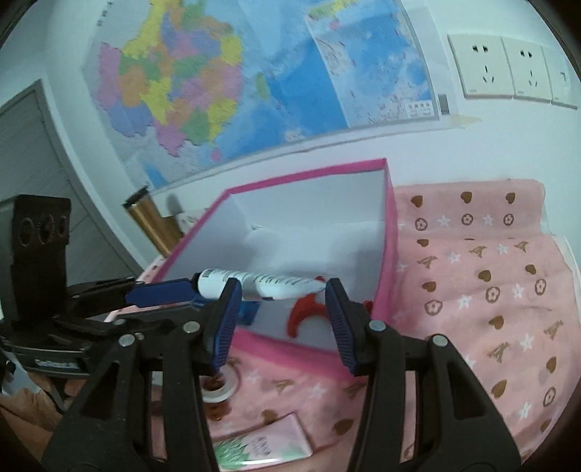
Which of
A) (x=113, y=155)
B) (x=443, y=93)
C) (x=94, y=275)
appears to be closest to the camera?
(x=443, y=93)

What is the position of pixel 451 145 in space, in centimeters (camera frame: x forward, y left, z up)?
(22.8, -23.5, 11.6)

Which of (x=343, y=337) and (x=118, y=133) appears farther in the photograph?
(x=118, y=133)

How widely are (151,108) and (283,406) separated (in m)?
0.624

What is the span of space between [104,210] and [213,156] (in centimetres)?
116.9

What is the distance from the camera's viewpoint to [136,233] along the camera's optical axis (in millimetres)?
1044

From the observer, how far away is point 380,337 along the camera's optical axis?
69 mm

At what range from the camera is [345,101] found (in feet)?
0.874

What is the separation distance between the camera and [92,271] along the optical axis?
1027 mm

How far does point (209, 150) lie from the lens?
1.423 feet

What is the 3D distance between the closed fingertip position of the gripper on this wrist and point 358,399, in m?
0.151

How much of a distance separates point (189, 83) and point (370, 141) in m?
0.347

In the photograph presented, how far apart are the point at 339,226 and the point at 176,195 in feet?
1.595

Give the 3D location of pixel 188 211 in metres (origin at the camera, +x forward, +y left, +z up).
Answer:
(0.629, 0.282, 0.054)

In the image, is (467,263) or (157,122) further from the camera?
(157,122)

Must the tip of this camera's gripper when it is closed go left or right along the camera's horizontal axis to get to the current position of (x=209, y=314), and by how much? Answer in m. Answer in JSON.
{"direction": "left", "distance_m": 0.033}

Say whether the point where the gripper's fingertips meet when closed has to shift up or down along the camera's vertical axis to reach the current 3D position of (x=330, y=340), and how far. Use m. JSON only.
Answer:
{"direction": "down", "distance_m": 0.084}

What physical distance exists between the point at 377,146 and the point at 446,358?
0.980ft

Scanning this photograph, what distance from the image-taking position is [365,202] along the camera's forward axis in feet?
1.037

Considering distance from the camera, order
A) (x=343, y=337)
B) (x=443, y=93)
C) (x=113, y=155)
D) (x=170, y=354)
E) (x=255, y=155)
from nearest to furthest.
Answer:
(x=170, y=354)
(x=343, y=337)
(x=443, y=93)
(x=255, y=155)
(x=113, y=155)

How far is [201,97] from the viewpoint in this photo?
13.81 inches

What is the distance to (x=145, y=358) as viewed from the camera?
0.061 m

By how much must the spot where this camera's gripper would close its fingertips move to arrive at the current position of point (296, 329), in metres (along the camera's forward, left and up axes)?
(0.119, -0.016, -0.083)

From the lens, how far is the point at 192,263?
34.3cm

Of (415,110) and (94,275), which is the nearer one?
(415,110)

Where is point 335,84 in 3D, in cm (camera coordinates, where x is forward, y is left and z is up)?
(25.4, -7.2, 19.8)

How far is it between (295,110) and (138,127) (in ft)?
1.547
